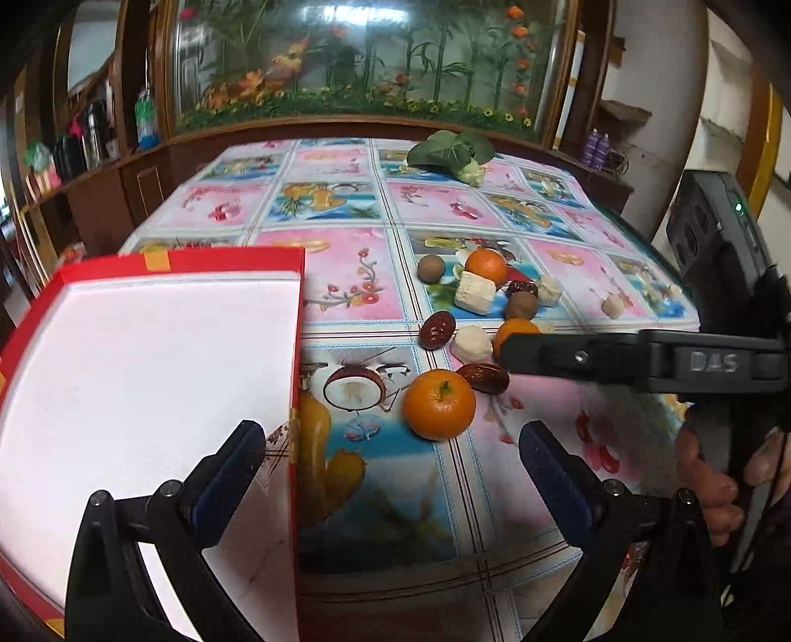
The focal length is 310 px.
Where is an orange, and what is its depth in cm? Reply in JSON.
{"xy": [440, 400], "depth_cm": 13.3}
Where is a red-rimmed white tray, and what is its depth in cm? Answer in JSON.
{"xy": [138, 359], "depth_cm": 14.2}
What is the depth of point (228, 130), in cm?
90.4
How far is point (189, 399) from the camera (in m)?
0.135
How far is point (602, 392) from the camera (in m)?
0.179
